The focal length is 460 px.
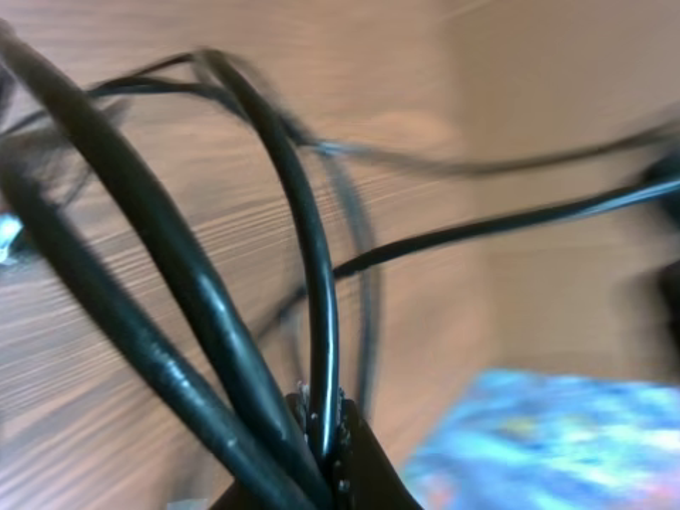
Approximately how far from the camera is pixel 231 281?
37.9 cm

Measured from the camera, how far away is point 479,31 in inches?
27.37

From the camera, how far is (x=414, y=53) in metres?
0.65

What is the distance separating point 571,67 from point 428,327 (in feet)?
1.34

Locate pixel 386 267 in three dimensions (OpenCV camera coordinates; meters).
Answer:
(0.055, 0.015, 0.560)

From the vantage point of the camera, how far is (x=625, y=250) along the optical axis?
0.66 meters

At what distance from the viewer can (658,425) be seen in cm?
69.8

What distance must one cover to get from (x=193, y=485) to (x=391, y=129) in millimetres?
450

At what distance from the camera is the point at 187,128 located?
35.4 cm

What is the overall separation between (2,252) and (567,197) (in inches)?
26.94

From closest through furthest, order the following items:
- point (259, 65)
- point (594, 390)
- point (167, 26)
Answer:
1. point (167, 26)
2. point (259, 65)
3. point (594, 390)

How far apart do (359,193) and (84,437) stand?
35.5 centimetres

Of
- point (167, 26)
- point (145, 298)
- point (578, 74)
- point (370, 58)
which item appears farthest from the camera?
point (578, 74)

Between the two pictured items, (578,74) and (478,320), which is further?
(478,320)

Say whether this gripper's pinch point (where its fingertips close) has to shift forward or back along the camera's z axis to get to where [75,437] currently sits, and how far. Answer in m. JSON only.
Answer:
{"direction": "forward", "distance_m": 0.184}

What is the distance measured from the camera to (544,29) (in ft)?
2.11

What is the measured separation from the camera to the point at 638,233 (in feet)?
2.11

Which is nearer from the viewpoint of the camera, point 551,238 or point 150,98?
point 150,98

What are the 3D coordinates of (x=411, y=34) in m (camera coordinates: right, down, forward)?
(0.099, -0.307, 0.642)

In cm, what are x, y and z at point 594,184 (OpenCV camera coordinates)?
(35.9, -9.9, 65.8)

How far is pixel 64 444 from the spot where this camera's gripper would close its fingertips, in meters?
0.26

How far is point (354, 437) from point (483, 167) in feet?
2.40

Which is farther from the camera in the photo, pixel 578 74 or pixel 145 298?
pixel 578 74

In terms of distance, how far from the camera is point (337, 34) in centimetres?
51.1

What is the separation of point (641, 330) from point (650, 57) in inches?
14.58

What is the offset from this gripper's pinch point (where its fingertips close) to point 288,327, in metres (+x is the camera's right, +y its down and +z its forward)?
(-0.044, 0.034, 0.330)

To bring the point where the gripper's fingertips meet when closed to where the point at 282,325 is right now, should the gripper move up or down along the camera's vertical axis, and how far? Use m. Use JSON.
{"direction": "down", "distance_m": 0.030}
